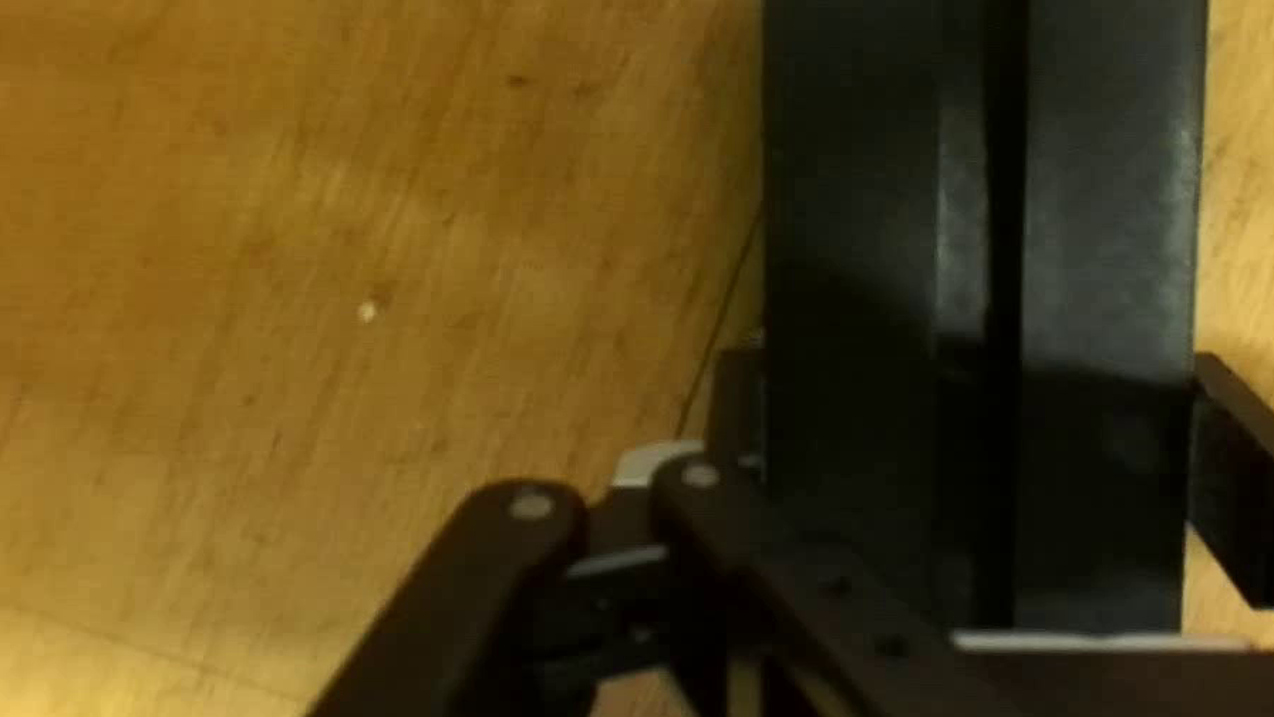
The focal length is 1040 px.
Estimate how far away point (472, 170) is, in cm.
16.9
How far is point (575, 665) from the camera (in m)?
0.11
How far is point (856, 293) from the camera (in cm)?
14.9
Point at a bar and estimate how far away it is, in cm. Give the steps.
Position in the image: (1072, 170)
Endpoints: (1024, 191), (1199, 193)
Apparent size = sqrt((1199 - 1024)^2 + (193 - 191)^2) = 175 px
Physical size ≈ 2.5 cm
Distance = focal length * physical size / apparent size = 1040 * 2.5 / 175 = 14.9 cm
